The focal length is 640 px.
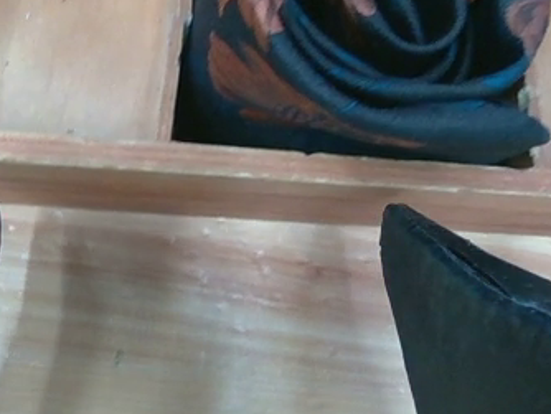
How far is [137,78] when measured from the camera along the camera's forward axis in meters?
0.18

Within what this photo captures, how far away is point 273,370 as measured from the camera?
0.18m

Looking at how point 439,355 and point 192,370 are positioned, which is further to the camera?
point 192,370

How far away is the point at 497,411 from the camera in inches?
3.81

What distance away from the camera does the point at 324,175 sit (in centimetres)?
13.9

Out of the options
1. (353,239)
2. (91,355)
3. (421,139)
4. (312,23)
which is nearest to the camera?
(421,139)

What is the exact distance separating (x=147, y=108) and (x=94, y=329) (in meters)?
0.06

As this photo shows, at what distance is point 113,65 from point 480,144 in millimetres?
109

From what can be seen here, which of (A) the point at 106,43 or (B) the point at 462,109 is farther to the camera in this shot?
(A) the point at 106,43

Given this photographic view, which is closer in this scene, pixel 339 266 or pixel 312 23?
pixel 312 23

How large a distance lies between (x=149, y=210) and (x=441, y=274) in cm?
8.6

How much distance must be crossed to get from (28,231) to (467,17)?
0.407 feet

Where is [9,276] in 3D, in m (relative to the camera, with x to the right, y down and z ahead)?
(-0.071, 0.018, 0.167)

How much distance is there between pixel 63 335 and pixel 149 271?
0.091 ft

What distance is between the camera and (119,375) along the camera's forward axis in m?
0.17

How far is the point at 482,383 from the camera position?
0.10m

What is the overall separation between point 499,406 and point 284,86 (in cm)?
5.9

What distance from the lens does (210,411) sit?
6.77 inches

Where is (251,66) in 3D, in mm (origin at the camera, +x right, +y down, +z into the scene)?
(-4, -26, 116)

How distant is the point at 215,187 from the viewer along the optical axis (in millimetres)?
146

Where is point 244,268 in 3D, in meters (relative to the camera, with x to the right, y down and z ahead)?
(-0.009, 0.017, 0.181)

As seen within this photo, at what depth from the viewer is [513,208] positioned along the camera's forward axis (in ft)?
0.54

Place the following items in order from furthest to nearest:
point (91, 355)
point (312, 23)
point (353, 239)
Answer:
point (353, 239) > point (91, 355) > point (312, 23)
